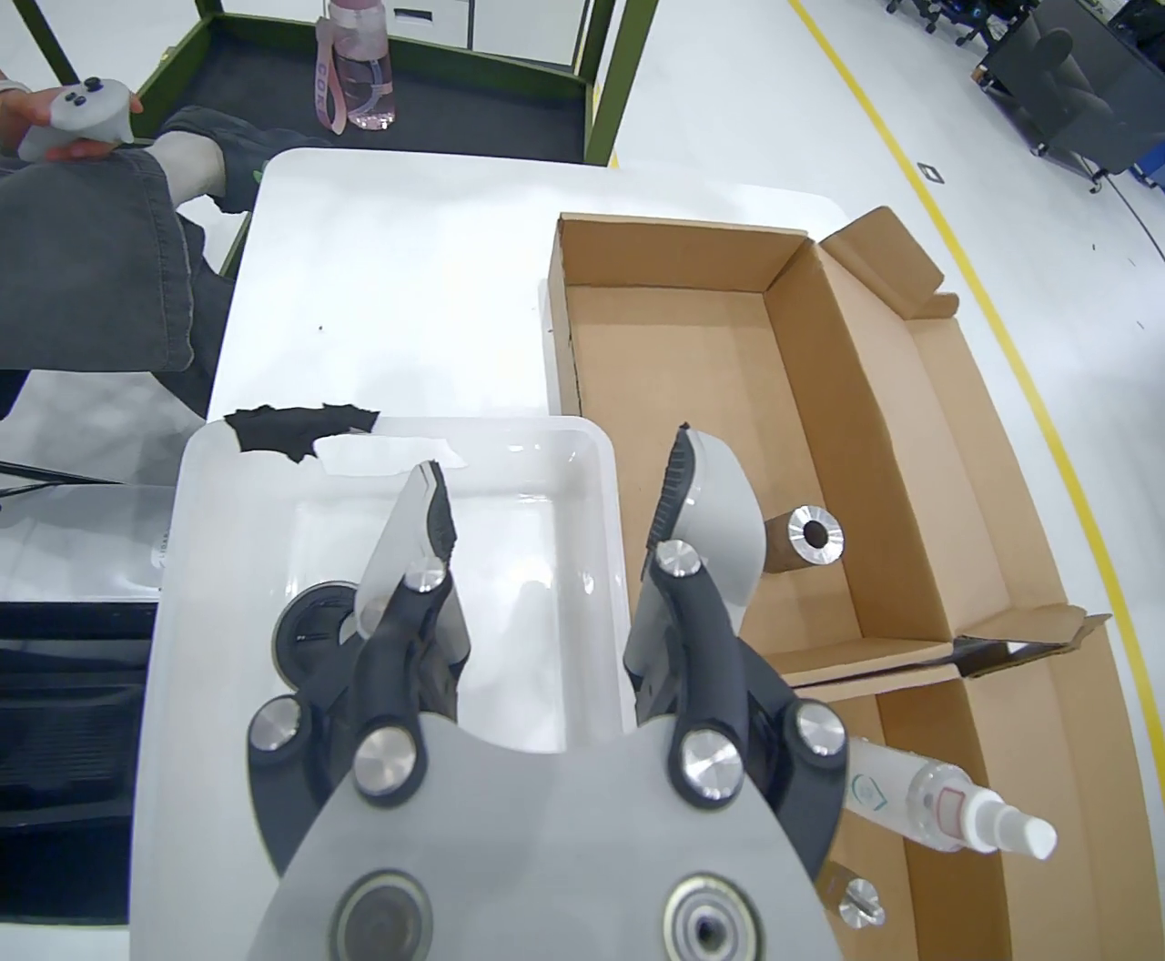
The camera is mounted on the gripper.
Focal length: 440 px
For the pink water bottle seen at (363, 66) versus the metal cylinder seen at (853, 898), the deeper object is the pink water bottle.
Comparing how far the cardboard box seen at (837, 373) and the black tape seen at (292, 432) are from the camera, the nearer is the black tape.
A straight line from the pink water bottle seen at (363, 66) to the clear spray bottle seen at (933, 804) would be nine hundred forty millimetres long.
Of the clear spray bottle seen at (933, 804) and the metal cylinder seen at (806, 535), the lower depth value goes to the clear spray bottle.
